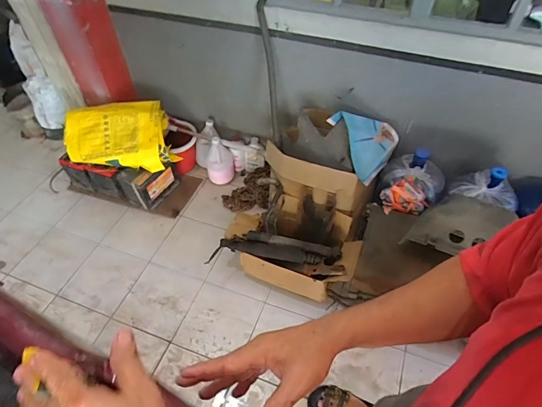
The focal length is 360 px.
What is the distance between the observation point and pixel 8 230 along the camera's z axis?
70.97 inches

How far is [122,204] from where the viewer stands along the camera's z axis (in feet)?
6.188

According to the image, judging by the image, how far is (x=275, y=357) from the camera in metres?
0.389

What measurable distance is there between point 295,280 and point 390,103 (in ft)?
2.815

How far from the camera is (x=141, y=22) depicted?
1.650m

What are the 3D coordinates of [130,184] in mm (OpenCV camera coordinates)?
(-702, -94, 1825)

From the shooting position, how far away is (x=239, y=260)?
1.588 m

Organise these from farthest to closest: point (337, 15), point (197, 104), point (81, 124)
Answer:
point (197, 104) → point (81, 124) → point (337, 15)

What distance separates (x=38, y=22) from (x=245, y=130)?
1086 mm

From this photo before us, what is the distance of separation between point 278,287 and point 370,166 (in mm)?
640

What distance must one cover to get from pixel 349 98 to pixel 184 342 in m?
1.266

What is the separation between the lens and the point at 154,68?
1.810 m

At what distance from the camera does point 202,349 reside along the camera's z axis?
143.4 cm

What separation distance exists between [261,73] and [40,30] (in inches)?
42.19

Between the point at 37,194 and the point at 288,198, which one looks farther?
the point at 37,194

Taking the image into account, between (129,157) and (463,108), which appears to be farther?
(129,157)

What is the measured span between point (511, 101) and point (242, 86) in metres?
1.114

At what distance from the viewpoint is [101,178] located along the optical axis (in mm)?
1915

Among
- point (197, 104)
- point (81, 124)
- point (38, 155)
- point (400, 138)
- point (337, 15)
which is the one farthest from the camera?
point (38, 155)

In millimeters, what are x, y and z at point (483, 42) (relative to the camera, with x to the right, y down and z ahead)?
(729, -549, 1247)

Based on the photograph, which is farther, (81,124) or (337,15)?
(81,124)

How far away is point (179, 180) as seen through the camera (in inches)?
77.24

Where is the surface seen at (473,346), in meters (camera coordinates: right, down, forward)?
(0.183, 0.130, 0.330)
